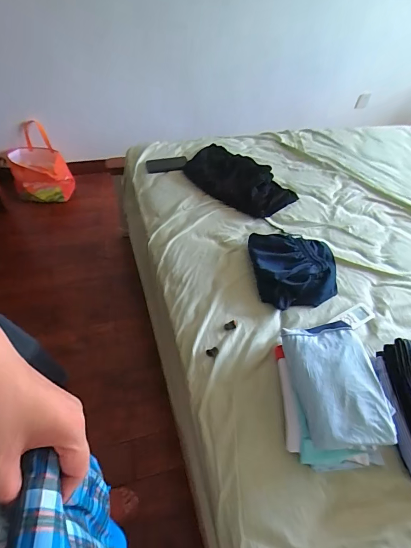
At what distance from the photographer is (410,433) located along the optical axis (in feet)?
2.155

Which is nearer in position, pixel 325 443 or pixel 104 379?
pixel 325 443

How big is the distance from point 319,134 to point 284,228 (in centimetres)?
60.0

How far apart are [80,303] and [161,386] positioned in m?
0.495

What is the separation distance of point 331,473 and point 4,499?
0.596 m

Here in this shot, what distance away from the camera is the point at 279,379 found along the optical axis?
74.7 cm

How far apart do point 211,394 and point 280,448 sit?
0.173 meters

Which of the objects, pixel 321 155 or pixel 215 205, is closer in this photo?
pixel 215 205

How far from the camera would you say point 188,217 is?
1.057m

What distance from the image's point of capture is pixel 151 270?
0.946 metres

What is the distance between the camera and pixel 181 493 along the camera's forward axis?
1.006 meters

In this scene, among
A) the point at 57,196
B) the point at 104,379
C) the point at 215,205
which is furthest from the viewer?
the point at 57,196

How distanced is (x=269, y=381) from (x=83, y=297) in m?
0.939

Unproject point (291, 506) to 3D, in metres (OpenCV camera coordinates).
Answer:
(0.155, 0.421, 0.615)

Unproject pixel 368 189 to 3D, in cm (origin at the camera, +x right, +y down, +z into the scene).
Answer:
(58.2, -30.2, 121.8)

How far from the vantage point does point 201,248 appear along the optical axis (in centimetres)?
98.5

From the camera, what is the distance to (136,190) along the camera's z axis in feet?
3.801

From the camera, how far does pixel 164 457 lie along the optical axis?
1.076m

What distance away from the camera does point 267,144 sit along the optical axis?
1.351 m

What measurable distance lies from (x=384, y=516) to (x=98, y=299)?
115.1 centimetres

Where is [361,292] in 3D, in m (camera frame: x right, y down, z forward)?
(0.426, 0.050, 0.927)

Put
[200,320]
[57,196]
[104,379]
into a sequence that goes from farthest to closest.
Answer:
[57,196]
[104,379]
[200,320]
